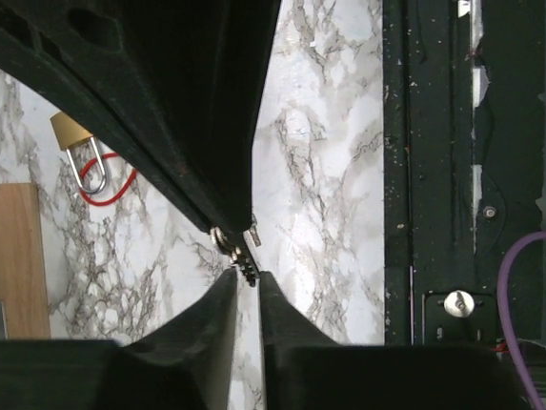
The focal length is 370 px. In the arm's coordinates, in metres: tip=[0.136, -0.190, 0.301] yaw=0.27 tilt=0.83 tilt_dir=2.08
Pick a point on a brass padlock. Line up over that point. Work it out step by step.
Brass padlock: at (70, 131)
Going straight down, the gripper lands at: (323, 231)
Offset right in the image ≈ -0.319 m
Offset up in the image ≈ 0.128 m
Image right, in the arm's axes = (cos(yaw), sin(yaw)) = (cos(0.27), sin(0.27)) = (0.964, 0.267)
Image up, in the arm's axes = (-sin(yaw), cos(yaw)) = (-0.267, 0.964)
Move = offset right · image right + offset up · image up = -0.319 · (0.964, 0.267) + 0.128 · (-0.267, 0.964) = (-0.342, 0.038) m
Target = tip + move = (0.136, -0.190) + (-0.342, 0.038) = (-0.206, -0.152) m
Distance to move = √((-0.342)² + 0.038²) = 0.344 m
Already lined up (within 0.02 m)? 0.344 ≥ 0.02, so no
